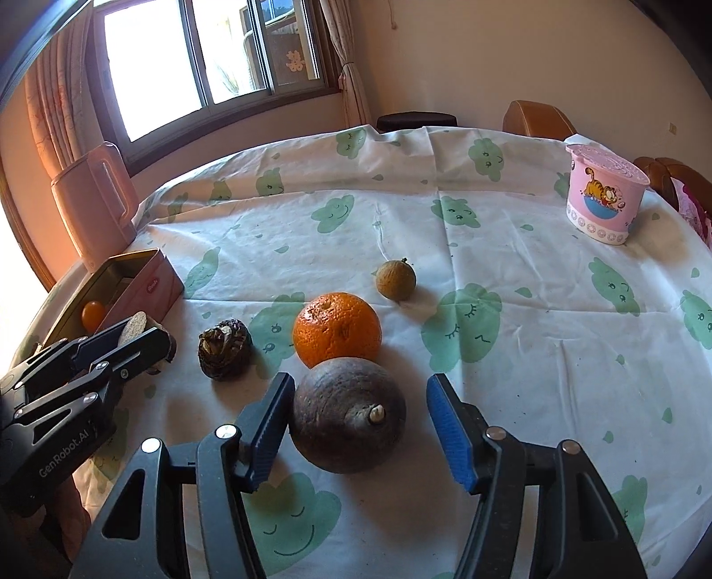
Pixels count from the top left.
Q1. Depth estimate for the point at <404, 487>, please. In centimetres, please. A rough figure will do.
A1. 10 cm

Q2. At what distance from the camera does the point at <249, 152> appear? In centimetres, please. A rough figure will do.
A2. 35 cm

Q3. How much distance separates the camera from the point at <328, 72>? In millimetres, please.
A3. 1566 mm

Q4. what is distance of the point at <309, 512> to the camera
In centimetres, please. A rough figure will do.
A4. 10 cm

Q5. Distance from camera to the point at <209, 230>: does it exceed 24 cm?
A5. yes

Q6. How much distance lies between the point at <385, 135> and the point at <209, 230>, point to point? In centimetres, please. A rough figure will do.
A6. 26 cm

